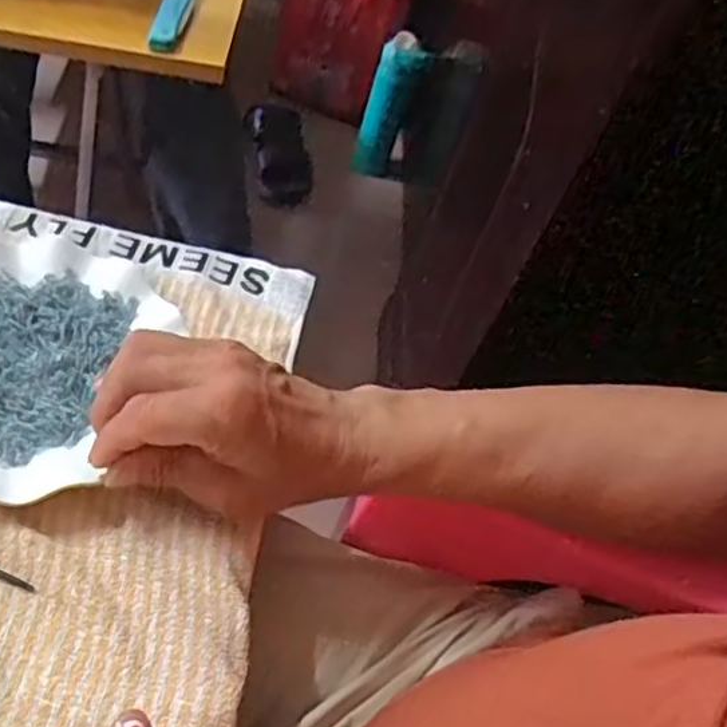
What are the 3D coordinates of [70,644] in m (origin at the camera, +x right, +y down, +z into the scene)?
(-0.134, 0.130, 0.322)

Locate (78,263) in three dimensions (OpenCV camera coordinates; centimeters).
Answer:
(-17.6, -6.0, 46.7)

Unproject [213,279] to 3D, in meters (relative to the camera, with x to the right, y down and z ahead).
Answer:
(-0.101, -0.050, 0.508)

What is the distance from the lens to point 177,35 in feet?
2.270

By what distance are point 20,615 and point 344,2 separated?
1.387 metres

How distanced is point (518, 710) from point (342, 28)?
1.416 meters

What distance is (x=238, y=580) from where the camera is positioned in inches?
14.47

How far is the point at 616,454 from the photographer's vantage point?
41.3 cm

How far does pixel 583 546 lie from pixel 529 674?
0.454ft

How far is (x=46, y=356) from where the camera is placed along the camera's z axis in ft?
1.370

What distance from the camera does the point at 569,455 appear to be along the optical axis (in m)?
0.408

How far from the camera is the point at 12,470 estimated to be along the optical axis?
360 mm

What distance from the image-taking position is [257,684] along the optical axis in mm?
422

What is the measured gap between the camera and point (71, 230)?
1.675 ft

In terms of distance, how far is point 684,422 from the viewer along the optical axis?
423 mm
